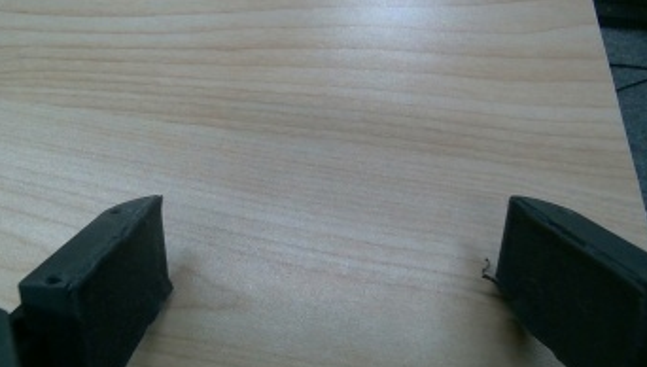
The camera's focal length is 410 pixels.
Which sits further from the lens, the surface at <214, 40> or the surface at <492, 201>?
The surface at <214, 40>.
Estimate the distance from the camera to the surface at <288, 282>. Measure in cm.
10.1 cm.
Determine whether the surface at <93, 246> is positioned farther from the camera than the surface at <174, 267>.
No.
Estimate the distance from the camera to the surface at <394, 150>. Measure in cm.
12.2 cm.
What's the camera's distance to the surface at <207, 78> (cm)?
13.3 cm.
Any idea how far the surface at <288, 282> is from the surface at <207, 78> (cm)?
7.3 cm.
